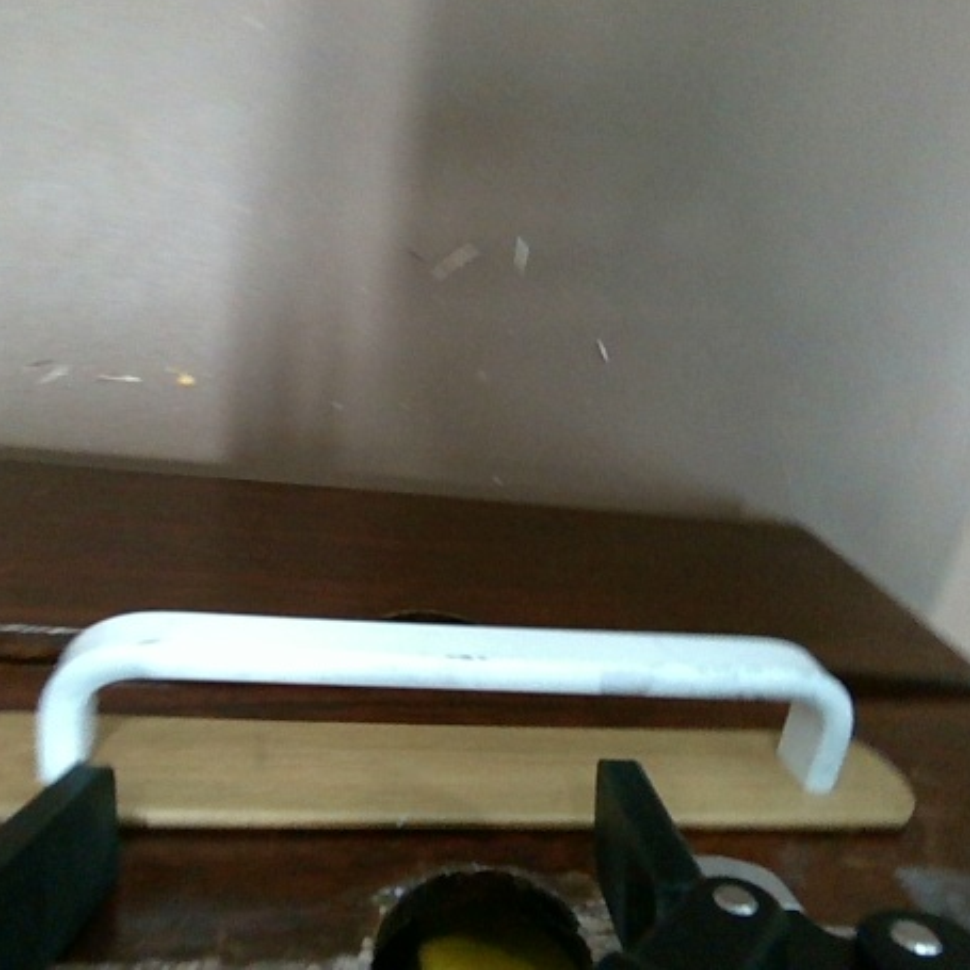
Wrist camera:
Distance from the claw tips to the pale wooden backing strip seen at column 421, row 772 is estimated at 1.4 cm.
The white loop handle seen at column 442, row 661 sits 15.8 cm from the camera.
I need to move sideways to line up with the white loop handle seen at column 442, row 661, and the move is 1.7 cm right.
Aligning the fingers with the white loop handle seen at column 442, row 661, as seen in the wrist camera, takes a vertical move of 2.6 cm up.
